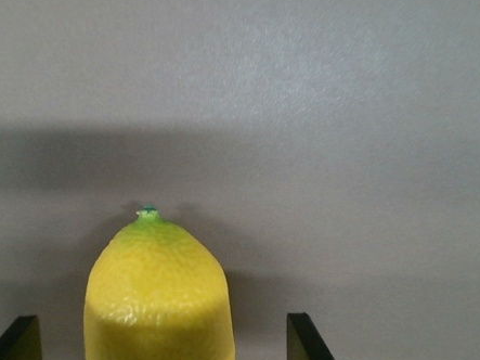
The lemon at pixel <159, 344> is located 0.021 m from the end effector's fingertips.
